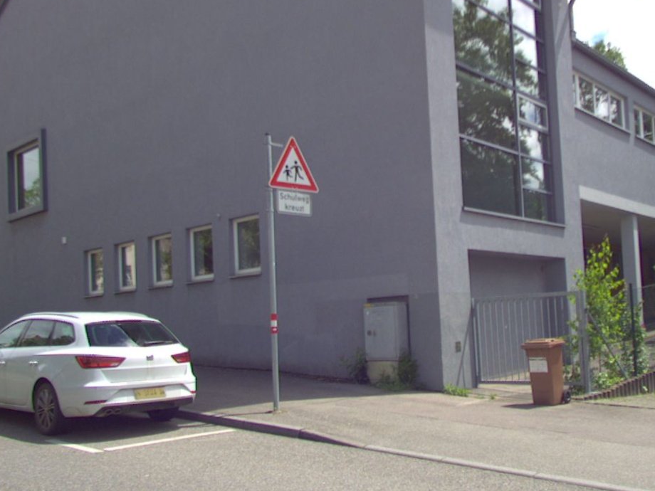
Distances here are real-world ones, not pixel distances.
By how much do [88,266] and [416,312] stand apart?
37.3ft

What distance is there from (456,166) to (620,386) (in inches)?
176

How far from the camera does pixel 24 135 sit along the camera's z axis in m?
22.7

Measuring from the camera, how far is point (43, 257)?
21.4 m

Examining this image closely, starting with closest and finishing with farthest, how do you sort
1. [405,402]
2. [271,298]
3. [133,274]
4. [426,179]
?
[405,402]
[426,179]
[271,298]
[133,274]

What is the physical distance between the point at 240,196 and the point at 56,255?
27.2 feet

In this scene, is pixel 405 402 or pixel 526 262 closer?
pixel 405 402

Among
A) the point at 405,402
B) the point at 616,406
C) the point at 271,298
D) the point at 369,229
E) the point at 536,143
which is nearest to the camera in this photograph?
the point at 616,406

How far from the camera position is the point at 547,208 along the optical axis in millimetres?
15493

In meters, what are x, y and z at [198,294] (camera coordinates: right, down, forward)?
(-2.87, 1.08, 16.04)

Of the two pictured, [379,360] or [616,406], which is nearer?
[616,406]

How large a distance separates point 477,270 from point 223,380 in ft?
16.8

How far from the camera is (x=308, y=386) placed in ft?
39.0

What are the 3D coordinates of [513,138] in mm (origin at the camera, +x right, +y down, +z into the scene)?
(4363, -2427, 16555)

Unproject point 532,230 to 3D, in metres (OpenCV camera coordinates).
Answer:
(4.11, -0.29, 14.08)

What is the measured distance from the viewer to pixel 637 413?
8.59m

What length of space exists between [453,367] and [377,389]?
135cm

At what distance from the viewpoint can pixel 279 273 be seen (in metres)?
14.2

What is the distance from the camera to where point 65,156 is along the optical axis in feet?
67.9

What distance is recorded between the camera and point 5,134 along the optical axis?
2356 cm

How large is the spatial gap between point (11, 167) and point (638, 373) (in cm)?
1963

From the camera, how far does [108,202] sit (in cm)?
1887

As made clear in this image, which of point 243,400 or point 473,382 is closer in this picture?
point 243,400
